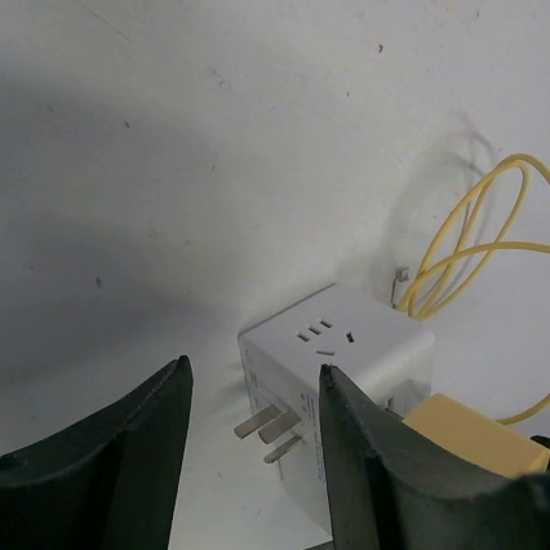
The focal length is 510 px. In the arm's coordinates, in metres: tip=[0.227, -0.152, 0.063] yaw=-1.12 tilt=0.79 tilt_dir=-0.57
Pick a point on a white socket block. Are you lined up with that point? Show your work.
White socket block: at (341, 328)
Spot straight below the gripper: (162, 304)
Gap right in the image ≈ 0.064 m
Gap up in the image ≈ -0.019 m
Image right, in the arm's axes = (cos(yaw), sin(yaw)) = (cos(-1.12), sin(-1.12)) = (0.436, -0.900)
Image up, in the arm's axes = (-sin(yaw), cos(yaw)) = (0.900, 0.436)
Move = gap right × image right + gap up × image up = 0.064 × (0.436, -0.900) + (-0.019) × (0.900, 0.436) = (0.011, -0.066) m
Target = tip + move = (0.227, -0.152) + (0.011, -0.066) = (0.238, -0.218) m
Length of the move = √(0.011² + (-0.066)²) = 0.067 m
Lined up (within 0.02 m)? 0.067 ≥ 0.02, so no
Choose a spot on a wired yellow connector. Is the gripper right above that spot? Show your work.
Wired yellow connector: at (515, 162)
Spot straight below the gripper: (162, 304)
Gap right in the image ≈ 0.230 m
Gap up in the image ≈ 0.023 m
Image right, in the arm's axes = (cos(yaw), sin(yaw)) = (cos(-1.12), sin(-1.12)) = (0.436, -0.900)
Image up, in the arm's axes = (-sin(yaw), cos(yaw)) = (0.900, 0.436)
Move = gap right × image right + gap up × image up = 0.230 × (0.436, -0.900) + 0.023 × (0.900, 0.436) = (0.121, -0.197) m
Target = tip + move = (0.227, -0.152) + (0.121, -0.197) = (0.348, -0.349) m
Length of the move = √(0.121² + (-0.197)²) = 0.231 m
Lined up (within 0.02 m)? 0.231 ≥ 0.02, so no
